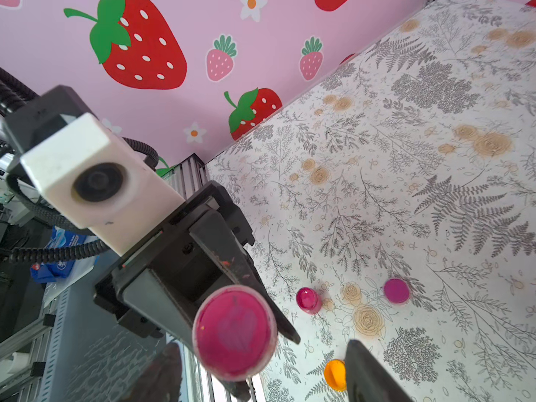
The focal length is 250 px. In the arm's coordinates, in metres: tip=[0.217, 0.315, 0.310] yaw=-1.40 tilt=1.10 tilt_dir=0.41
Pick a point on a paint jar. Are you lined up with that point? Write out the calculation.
Paint jar: pixel (234, 331)
Where the gripper would land if lowered straight down: (262, 357)
Gap right in the image ≈ -0.008 m
Gap up in the image ≈ 0.008 m
Image right, in the arm's axes = (cos(yaw), sin(yaw)) = (cos(-1.40), sin(-1.40)) = (0.170, -0.985)
Image up, in the arm's axes = (-sin(yaw), cos(yaw)) = (0.985, 0.170)
Move = gap right × image right + gap up × image up = -0.008 × (0.170, -0.985) + 0.008 × (0.985, 0.170) = (0.007, 0.009) m
New position = tip + move = (0.217, 0.315) + (0.007, 0.009) = (0.224, 0.324) m
Distance to move = √(0.007² + 0.009²) = 0.011 m
Lined up (within 0.02 m)? 0.011 < 0.02, so yes
